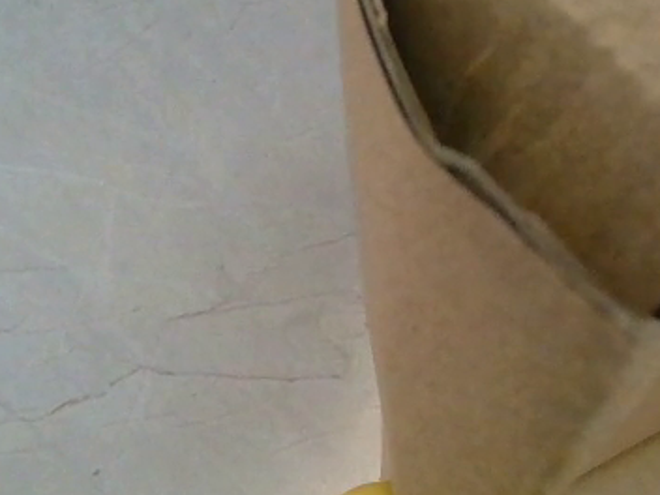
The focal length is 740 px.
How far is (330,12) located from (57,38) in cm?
7.9

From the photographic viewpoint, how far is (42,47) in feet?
0.723

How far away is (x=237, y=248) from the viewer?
0.229 metres

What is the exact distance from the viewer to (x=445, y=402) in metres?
0.060

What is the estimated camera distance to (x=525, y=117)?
0.063 metres

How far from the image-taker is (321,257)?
23.2cm

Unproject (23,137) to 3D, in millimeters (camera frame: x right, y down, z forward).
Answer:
(-86, -31, 220)

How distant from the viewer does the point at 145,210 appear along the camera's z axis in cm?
22.5

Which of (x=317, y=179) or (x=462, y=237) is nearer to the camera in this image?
(x=462, y=237)

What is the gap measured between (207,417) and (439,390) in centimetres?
17.9

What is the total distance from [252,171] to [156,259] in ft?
0.126

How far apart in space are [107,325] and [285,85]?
89mm

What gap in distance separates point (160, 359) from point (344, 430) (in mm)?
61

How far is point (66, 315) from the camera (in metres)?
0.223

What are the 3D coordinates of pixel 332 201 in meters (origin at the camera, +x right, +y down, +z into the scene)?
(0.001, -0.014, 0.232)

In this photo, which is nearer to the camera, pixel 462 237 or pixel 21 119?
pixel 462 237

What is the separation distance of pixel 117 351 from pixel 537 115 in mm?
187

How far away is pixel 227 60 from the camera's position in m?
0.227

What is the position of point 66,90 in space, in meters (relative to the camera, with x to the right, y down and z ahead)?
(-0.075, -0.045, 0.221)

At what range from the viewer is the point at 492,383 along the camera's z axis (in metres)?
0.053

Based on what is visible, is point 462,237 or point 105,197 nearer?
point 462,237
